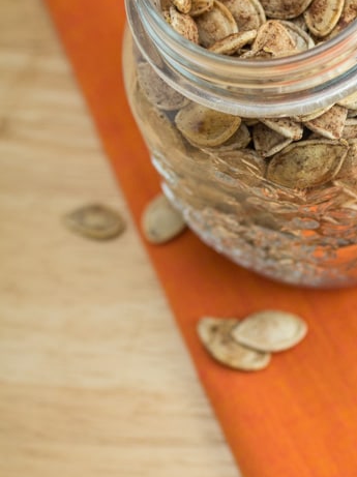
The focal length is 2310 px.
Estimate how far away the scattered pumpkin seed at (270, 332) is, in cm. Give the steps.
Edges: (231, 331), (308, 331)
Actual span ≈ 2.1 cm
Span in the image = 308 - 231 = 77 px
Depth = focal length × actual span / span in the image = 2310 × 2.1 / 77 = 63.0 cm
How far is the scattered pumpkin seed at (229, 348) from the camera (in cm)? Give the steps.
Edges: (204, 317), (256, 372)
Actual span ≈ 2.1 cm
Span in the image = √((256 - 204)² + (372 - 317)²) = 76 px
Depth = focal length × actual span / span in the image = 2310 × 2.1 / 76 = 63.8 cm
